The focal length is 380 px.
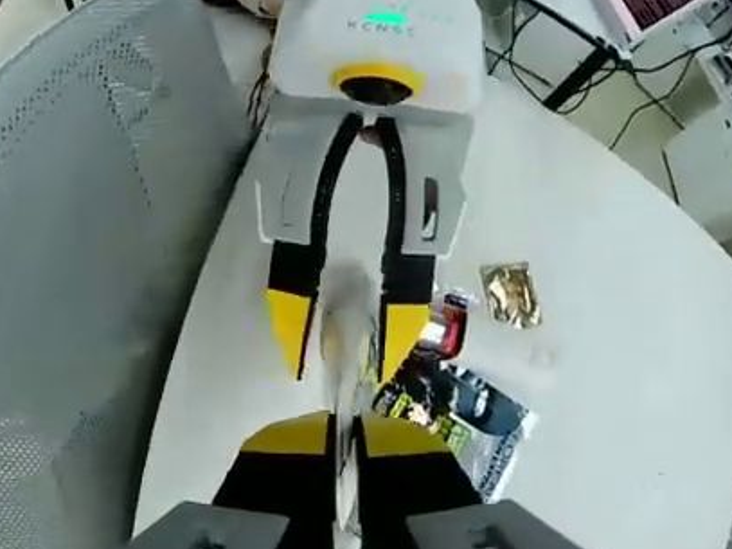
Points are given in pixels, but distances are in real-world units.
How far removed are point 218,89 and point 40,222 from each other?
6.44 inches

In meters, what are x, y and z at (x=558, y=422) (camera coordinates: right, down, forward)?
(0.189, 0.148, 0.321)

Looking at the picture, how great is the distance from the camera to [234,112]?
27.6 centimetres

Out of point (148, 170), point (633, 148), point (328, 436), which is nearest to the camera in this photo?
point (328, 436)

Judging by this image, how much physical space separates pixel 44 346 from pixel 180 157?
6.61 inches

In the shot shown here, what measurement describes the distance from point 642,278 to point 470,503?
525mm

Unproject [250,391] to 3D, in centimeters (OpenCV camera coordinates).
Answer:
(-7.9, 8.2, 24.8)

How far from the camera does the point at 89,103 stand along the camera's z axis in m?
0.153

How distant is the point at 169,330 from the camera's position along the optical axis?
0.878 ft

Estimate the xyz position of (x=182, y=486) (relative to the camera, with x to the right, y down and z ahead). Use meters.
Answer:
(-0.123, 0.150, 0.211)

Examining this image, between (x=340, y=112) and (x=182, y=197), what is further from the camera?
(x=182, y=197)

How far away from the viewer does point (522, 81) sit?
64.91 inches

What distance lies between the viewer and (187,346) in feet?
0.792

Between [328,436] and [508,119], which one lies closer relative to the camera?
[328,436]

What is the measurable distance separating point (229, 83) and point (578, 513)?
0.526 m

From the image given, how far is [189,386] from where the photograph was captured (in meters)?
0.235

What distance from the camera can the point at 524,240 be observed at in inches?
14.55

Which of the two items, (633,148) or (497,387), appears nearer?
(497,387)

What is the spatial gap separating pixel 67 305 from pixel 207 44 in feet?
0.652

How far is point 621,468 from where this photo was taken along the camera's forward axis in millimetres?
334

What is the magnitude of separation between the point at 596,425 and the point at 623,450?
7.3 centimetres

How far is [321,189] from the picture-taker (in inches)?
6.31

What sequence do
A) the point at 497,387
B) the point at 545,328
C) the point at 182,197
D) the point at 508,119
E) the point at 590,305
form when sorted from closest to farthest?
the point at 182,197, the point at 497,387, the point at 545,328, the point at 590,305, the point at 508,119
